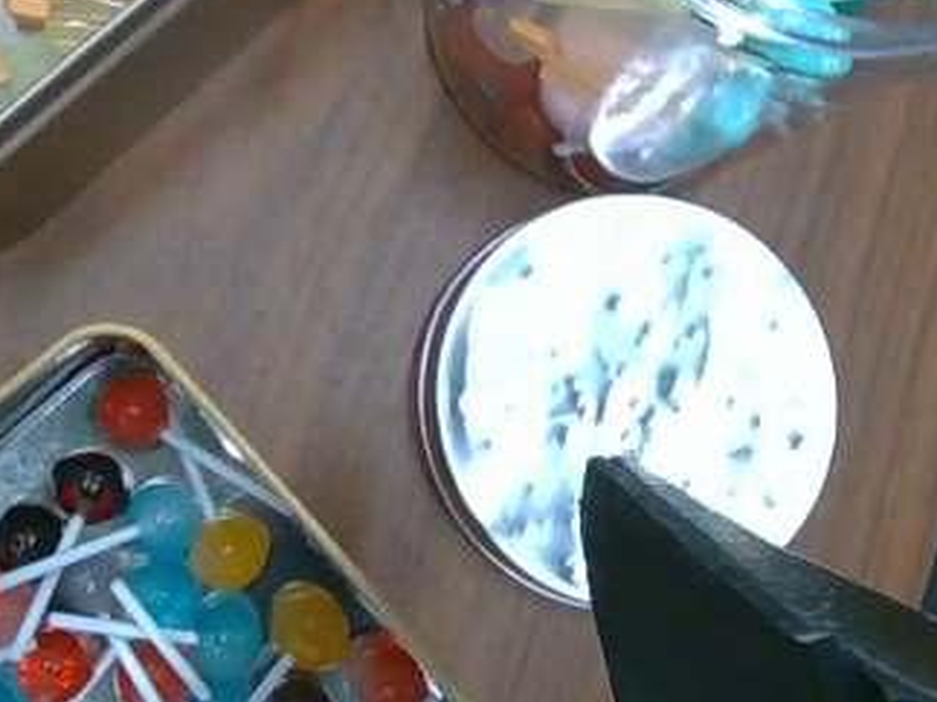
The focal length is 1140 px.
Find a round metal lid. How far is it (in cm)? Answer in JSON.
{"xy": [633, 329], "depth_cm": 23.0}
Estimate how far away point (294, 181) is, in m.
0.24
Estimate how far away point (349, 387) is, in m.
0.23
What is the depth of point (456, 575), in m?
0.23
